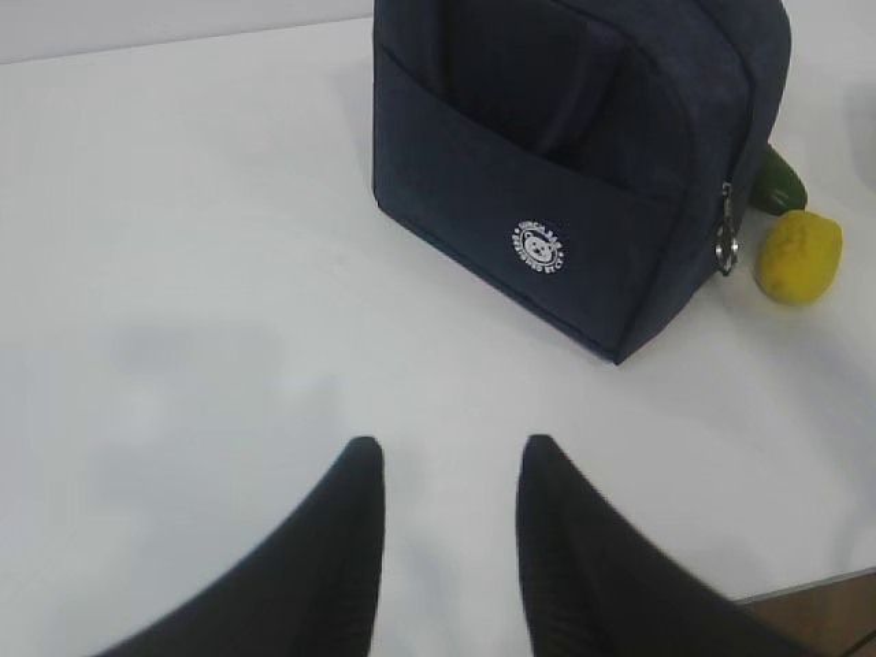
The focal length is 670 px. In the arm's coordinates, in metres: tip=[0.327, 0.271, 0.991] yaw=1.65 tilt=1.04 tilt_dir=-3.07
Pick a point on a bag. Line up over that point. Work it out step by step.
Bag: at (589, 151)
Spot straight below the gripper: below the picture
Offset right in the picture ~ 0.070 m
Offset up in the picture ~ 0.209 m
Picture right, in the arm's axes = (cos(yaw), sin(yaw)) = (cos(1.65), sin(1.65)) = (-0.079, 0.997)
Picture up, in the arm's axes = (-sin(yaw), cos(yaw)) = (-0.997, -0.079)
Move = offset right * picture right + offset up * picture up = 0.070 * (-0.079, 0.997) + 0.209 * (-0.997, -0.079) = (-0.214, 0.053) m
Goal = tip + move = (0.327, 0.271) + (-0.214, 0.053) = (0.113, 0.324) m
Distance to move = sqrt((-0.214)**2 + 0.053**2) = 0.220 m
Lined up already (within 0.02 m)? 0.220 >= 0.02, so no
